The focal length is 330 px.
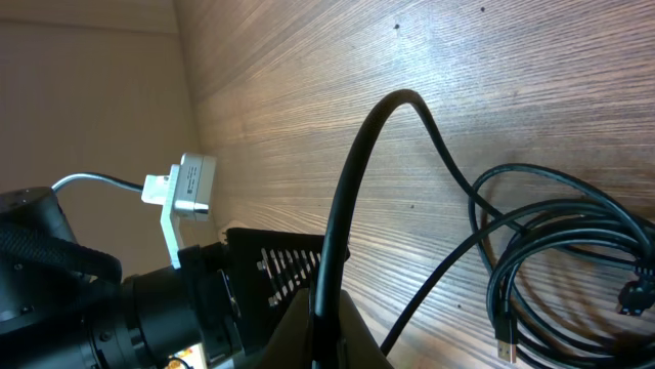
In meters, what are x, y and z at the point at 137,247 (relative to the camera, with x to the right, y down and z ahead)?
(-0.428, 0.146, 0.756)

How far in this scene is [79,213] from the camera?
68.5cm

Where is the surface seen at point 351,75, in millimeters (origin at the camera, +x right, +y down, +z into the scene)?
(31, -124, 381)

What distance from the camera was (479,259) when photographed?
304 mm

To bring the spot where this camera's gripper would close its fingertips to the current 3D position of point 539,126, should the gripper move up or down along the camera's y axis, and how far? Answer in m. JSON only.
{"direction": "up", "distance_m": 0.077}

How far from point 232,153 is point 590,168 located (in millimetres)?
586

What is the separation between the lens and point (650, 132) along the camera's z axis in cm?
19.9

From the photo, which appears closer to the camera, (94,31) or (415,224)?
(415,224)

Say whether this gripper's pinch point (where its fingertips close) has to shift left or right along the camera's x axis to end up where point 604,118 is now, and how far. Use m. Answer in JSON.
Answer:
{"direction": "right", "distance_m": 0.183}

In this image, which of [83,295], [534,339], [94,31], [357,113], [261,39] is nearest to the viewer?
[83,295]

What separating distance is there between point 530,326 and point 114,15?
2.896ft

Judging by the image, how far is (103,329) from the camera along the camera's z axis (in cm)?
18.7

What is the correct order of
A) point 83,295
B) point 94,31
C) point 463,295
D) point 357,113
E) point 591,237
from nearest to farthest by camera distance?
point 83,295 → point 591,237 → point 463,295 → point 357,113 → point 94,31

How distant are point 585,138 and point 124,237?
2.705 feet

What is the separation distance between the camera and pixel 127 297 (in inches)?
7.80

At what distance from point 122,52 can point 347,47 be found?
581mm

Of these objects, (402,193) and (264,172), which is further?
(264,172)

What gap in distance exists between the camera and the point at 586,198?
22.9cm

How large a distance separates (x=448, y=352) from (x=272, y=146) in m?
0.38

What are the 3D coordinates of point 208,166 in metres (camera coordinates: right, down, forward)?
(-0.083, -0.012, 0.236)

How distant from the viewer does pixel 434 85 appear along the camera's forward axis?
0.30 m

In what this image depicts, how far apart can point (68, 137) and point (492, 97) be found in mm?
764

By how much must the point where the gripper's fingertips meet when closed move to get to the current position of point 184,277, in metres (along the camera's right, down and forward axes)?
(-0.080, 0.019, 0.094)

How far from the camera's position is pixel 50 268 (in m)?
0.17

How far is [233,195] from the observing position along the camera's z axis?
2.372ft

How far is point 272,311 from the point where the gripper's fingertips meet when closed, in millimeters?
99

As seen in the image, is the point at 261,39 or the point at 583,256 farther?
the point at 261,39
